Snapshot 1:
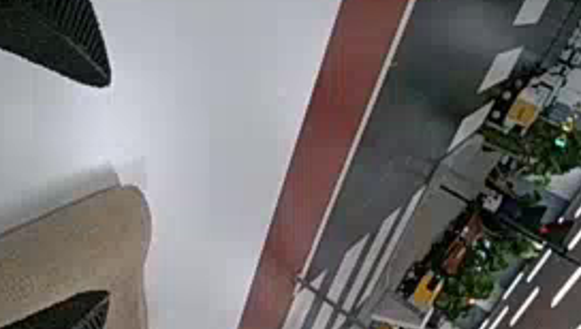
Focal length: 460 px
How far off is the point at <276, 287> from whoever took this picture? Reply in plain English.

The distance from the camera to the point at <276, 287> is 3.38 m.

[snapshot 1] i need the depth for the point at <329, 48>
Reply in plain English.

The point at <329, 48> sits 2.31 m from the camera.

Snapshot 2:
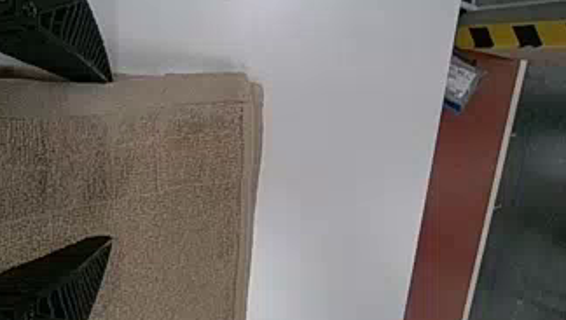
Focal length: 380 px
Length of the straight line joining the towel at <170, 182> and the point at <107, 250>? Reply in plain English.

Taking depth into account, the towel at <170, 182> and the point at <107, 250> are 0.05 m apart.

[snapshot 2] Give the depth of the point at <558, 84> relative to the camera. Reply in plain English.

The point at <558, 84> appears at a camera distance of 3.06 m.

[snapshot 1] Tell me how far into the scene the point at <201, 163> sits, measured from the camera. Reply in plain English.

The z-distance from the camera to the point at <201, 163> is 0.44 m.

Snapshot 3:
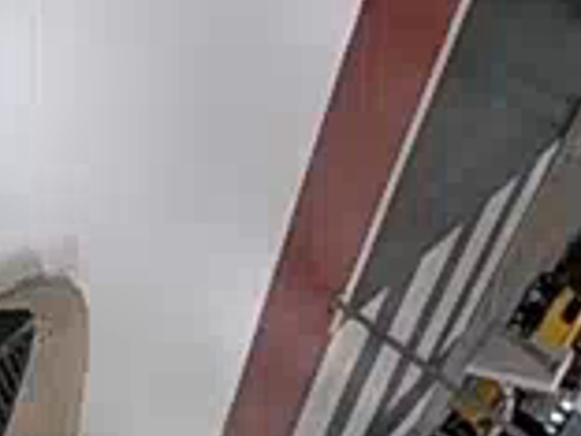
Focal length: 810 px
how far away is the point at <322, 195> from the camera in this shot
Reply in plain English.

By my estimate, the point at <322, 195> is 2.94 m from the camera.

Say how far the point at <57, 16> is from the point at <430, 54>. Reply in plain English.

The 3D distance between the point at <57, 16> and the point at <430, 54> comes to 2.82 m.

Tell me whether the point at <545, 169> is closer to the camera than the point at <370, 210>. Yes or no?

No.

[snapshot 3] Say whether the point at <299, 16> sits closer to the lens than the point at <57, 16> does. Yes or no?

No.

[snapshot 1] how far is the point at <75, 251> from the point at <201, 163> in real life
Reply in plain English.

From the point at <201, 163> to the point at <75, 251> it is 0.14 m.

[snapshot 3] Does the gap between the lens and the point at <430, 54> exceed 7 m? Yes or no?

No.

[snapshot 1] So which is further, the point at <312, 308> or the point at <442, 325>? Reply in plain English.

Measured from the camera, the farther of the point at <312, 308> and the point at <442, 325> is the point at <442, 325>.

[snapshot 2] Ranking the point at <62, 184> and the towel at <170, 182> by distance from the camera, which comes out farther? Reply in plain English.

Of the pair the point at <62, 184> and the towel at <170, 182>, the one farther out is the towel at <170, 182>.

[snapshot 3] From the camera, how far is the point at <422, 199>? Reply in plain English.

The point at <422, 199> appears at a camera distance of 3.98 m.

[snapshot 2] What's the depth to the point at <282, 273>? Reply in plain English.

Relative to the camera, the point at <282, 273> sits at a depth of 0.30 m.

